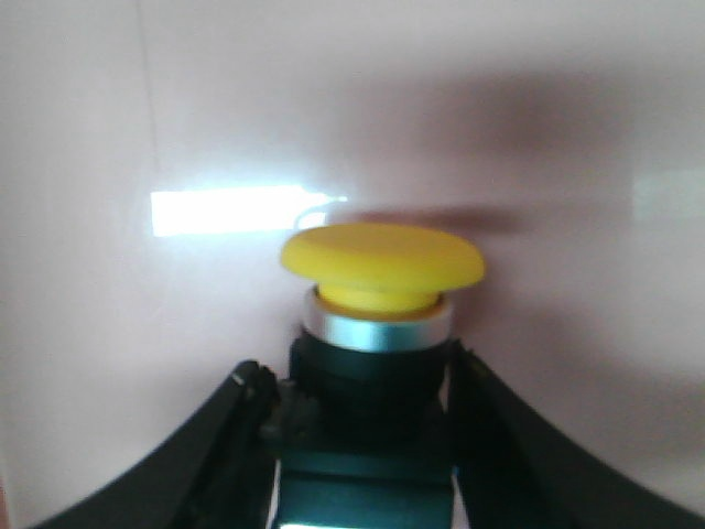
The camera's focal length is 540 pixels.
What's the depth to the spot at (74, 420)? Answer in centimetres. 15.3 cm.
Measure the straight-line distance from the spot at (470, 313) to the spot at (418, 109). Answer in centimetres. 5.4 cm.
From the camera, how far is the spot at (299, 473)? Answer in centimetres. 9.9 cm.
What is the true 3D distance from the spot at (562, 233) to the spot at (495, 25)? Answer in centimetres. 5.3 cm.
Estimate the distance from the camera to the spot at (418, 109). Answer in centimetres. 13.5 cm.
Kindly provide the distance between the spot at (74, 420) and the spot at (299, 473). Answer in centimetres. 8.7 cm.
